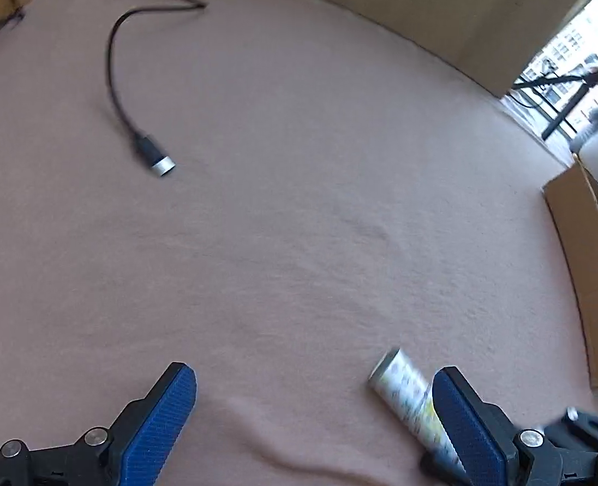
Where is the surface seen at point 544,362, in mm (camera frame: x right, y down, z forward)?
(213, 100, 221)

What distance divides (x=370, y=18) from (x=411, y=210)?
0.32 m

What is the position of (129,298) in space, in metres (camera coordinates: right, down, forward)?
(-0.078, 0.024, 0.139)

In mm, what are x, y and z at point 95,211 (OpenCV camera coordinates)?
(-104, -18, 150)

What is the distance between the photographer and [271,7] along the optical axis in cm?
30.8

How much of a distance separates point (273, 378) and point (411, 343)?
8.6cm

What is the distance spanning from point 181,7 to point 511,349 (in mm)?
422

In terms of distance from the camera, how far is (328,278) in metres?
0.18

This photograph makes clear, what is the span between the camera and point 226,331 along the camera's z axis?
0.489 ft

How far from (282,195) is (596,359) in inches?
13.44

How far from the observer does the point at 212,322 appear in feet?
0.49

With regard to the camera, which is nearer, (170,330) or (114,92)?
(170,330)

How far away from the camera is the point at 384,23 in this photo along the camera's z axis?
38.2cm

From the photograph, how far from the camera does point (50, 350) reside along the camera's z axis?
114 millimetres

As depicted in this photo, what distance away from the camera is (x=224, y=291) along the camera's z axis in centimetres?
15.7

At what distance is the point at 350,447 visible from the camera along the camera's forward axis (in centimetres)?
14.2

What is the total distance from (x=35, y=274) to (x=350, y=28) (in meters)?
0.40

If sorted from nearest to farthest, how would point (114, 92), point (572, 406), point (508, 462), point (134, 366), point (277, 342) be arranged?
point (508, 462), point (134, 366), point (277, 342), point (114, 92), point (572, 406)

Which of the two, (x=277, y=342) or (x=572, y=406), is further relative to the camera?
(x=572, y=406)

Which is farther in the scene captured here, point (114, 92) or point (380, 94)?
point (380, 94)

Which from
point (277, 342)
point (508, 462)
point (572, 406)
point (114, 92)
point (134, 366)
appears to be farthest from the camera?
point (572, 406)

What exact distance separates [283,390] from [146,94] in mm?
200

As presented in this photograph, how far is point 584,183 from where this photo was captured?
273 mm
